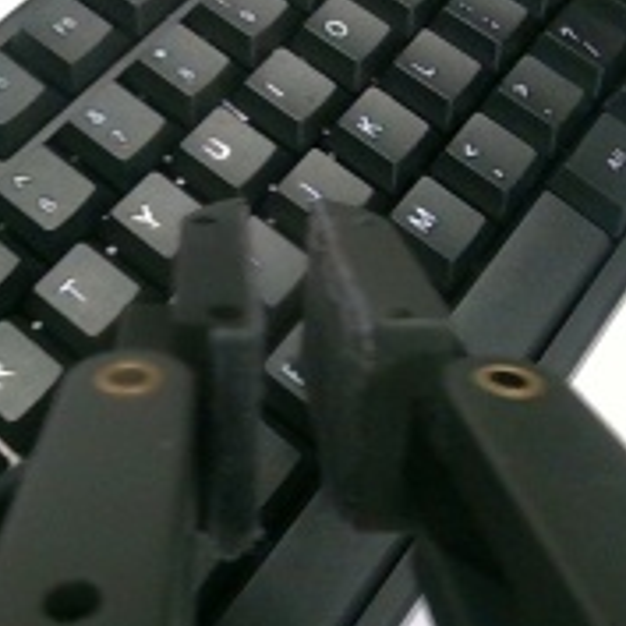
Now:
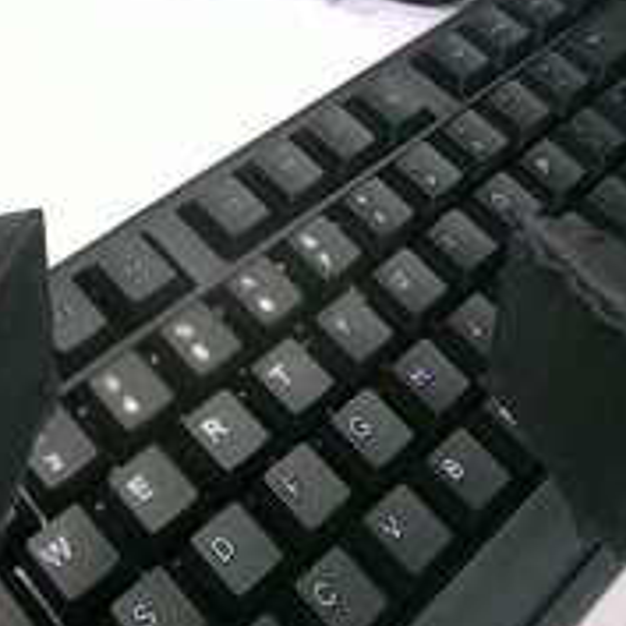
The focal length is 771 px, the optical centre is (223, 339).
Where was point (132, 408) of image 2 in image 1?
out of view
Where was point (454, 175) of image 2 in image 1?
[278, 6]
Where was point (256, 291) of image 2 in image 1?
[34, 191]
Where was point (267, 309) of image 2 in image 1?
[50, 210]
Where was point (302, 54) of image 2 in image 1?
out of view
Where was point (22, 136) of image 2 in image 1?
out of view
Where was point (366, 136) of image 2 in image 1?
out of view
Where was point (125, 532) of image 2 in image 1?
out of view
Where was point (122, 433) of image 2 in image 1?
out of view
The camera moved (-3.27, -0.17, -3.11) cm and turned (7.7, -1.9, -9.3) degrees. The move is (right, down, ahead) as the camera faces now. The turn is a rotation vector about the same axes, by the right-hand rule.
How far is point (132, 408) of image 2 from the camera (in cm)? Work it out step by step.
Match in image 1: out of view, so can't triangulate
Depth by eye ≈ 15.5 cm
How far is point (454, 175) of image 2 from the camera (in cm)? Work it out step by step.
Match in image 1: (278, 6)
Lens distortion: small
Corrected for the turn = (278, 6) rotated by (-7.7, 1.9, 9.3) degrees = (343, 136)
Shift in x = 343 − 454 = -111 px
Pixels from centre = 343 − 223 = 120 px
Depth = (focal length × move right − pixels from centre × move ahead) / shift = (771 × (-3.27) − 120 × (-3.11)) / (-111) = (-2521.17 − (-373.2)) / (-111) = -2147.97 / (-111) = 19.4 cm
